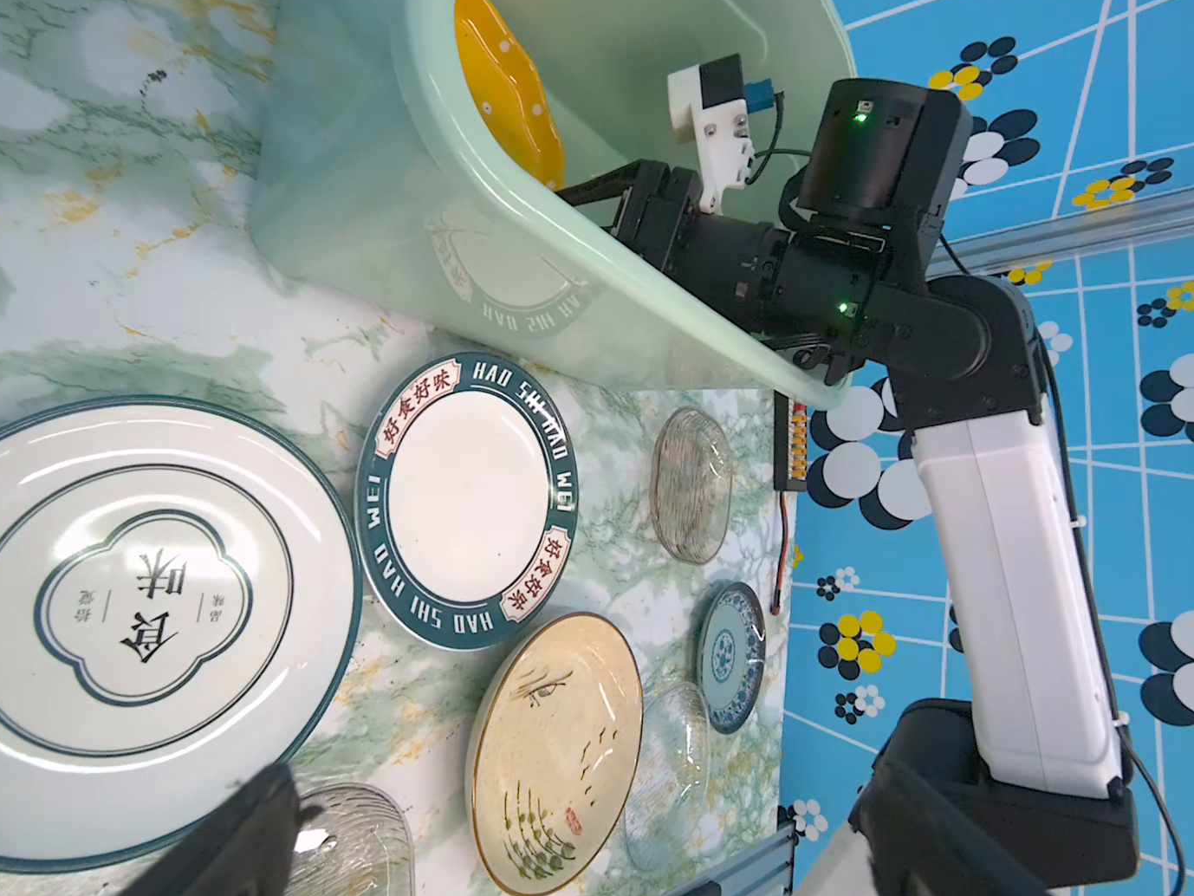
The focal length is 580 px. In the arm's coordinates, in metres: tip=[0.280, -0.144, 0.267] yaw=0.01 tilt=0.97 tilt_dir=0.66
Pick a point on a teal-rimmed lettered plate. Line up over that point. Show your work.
Teal-rimmed lettered plate: at (470, 464)
Where the gripper would land: (140, 609)
Gap right in the picture ≈ 0.181 m
Gap up in the picture ≈ 0.066 m
Picture right, in the arm's axes = (cos(yaw), sin(yaw)) = (cos(0.01), sin(0.01)) = (1.000, 0.010)
Picture up, in the arm's axes = (-sin(yaw), cos(yaw)) = (-0.010, 1.000)
Move = gap right · picture right + gap up · picture up = 0.181 · (1.000, 0.010) + 0.066 · (-0.010, 1.000) = (0.180, 0.068) m
New position = tip + move = (0.280, -0.144) + (0.180, 0.068) = (0.460, -0.076) m
Distance to move = √(0.180² + 0.068²) = 0.192 m
Lined up to begin with (within 0.02 m)? 0.192 ≥ 0.02, so no
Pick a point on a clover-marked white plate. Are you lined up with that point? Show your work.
Clover-marked white plate: at (89, 631)
Where the gripper would land: (140, 609)
Gap right in the picture ≈ -0.016 m
Gap up in the picture ≈ -0.006 m
Picture right, in the arm's axes = (cos(yaw), sin(yaw)) = (cos(0.01), sin(0.01)) = (1.000, 0.010)
Picture up, in the arm's axes = (-sin(yaw), cos(yaw)) = (-0.010, 1.000)
Move = gap right · picture right + gap up · picture up = -0.016 · (1.000, 0.010) + (-0.006) · (-0.010, 1.000) = (-0.016, -0.006) m
New position = tip + move = (0.280, -0.144) + (-0.016, -0.006) = (0.264, -0.150) m
Distance to move = √((-0.016)² + (-0.006)²) = 0.017 m
Lined up (within 0.02 m)? 0.017 < 0.02, so yes
